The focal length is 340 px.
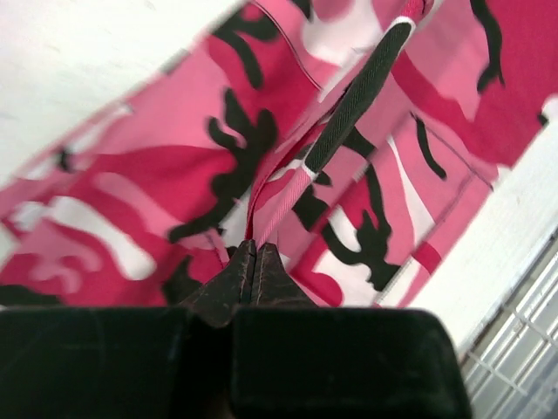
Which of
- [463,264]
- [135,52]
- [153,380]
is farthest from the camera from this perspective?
[463,264]

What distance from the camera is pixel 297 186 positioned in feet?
0.47

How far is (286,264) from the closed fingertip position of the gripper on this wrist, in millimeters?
111

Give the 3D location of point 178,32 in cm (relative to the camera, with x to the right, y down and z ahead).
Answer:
(-6.4, -12.2, 23.0)

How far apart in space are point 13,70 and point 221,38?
139mm

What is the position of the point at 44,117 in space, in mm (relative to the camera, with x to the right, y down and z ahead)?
(-155, -65, 230)

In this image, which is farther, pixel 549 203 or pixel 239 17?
pixel 549 203

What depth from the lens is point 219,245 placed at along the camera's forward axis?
0.843 feet

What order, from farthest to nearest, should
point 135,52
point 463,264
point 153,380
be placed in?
point 463,264 → point 135,52 → point 153,380

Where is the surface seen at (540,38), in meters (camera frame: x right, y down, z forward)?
(0.204, -0.133, 0.259)

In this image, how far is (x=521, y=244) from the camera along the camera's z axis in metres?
0.29

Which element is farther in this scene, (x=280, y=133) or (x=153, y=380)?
(x=280, y=133)

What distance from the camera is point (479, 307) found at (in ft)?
0.95

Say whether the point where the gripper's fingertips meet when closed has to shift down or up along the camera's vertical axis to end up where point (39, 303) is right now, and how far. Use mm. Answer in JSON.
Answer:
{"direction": "down", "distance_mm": 46}

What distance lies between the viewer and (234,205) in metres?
0.25

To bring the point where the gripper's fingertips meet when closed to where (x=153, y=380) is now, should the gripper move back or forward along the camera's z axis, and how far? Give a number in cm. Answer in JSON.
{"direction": "back", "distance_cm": 11.6}

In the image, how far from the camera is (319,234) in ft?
0.85

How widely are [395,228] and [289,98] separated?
126 millimetres

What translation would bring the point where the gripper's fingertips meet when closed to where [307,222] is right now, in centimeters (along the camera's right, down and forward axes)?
(3.1, -1.0, 10.7)

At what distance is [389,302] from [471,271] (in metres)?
0.08

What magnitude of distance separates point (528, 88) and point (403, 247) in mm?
158

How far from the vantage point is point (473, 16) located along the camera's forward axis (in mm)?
251

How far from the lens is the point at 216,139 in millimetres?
242

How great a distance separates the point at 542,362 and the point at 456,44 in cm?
28.7

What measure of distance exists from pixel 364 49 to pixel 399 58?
0.094 ft

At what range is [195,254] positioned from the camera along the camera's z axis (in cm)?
25.5
